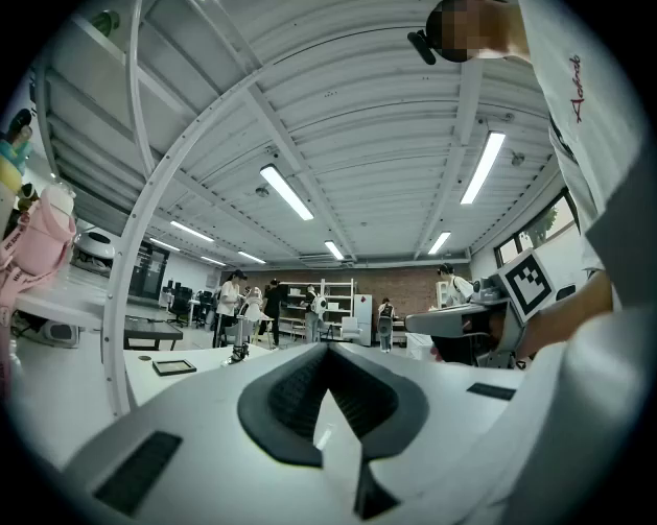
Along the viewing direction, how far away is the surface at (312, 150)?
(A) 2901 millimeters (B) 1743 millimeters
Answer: B
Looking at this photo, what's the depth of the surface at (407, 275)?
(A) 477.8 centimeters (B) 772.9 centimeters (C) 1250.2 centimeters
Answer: A
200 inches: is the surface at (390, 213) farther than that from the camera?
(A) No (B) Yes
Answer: A
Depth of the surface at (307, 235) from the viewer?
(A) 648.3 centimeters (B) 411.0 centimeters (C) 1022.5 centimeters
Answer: B
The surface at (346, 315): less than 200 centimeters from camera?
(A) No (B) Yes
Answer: A
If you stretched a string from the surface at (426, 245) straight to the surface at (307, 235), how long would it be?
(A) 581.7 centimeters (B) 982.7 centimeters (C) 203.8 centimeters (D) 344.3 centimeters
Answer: D
